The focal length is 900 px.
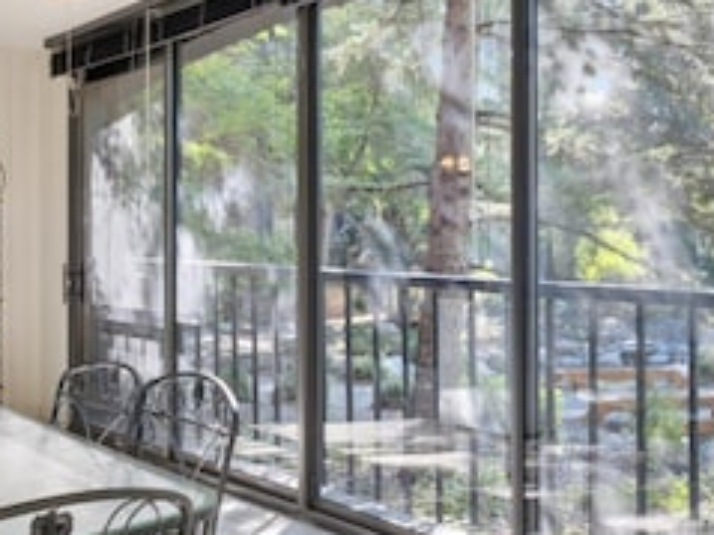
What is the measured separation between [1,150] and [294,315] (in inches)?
116

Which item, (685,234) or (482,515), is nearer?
(685,234)

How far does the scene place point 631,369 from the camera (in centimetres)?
282

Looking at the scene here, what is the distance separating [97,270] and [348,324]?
2.38m

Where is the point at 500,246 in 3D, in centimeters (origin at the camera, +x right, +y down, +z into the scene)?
(52, -8, 319)

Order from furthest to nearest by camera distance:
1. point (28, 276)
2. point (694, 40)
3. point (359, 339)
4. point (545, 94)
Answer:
point (28, 276) → point (359, 339) → point (545, 94) → point (694, 40)

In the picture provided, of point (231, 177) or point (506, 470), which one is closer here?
point (506, 470)

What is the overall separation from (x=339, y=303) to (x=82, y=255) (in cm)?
252

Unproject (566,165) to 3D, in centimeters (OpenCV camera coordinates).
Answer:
(70, -34, 294)

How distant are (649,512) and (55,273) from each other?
14.7 ft

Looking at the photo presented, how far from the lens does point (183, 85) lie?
4979mm

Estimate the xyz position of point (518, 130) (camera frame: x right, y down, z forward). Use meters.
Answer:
(0.56, -0.47, 3.04)

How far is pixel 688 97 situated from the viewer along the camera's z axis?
2549mm

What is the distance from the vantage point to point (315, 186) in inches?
160

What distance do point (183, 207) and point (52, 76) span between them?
1.79 metres

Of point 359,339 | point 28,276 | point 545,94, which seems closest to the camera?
point 545,94

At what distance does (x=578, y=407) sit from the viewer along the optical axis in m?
2.99

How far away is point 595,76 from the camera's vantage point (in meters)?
2.82

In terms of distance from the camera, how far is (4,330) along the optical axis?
6208 millimetres

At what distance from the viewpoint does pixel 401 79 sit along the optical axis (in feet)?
11.9

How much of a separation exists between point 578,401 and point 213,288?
2365 millimetres

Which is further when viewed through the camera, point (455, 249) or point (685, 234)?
point (455, 249)

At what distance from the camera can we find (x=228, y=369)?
479cm
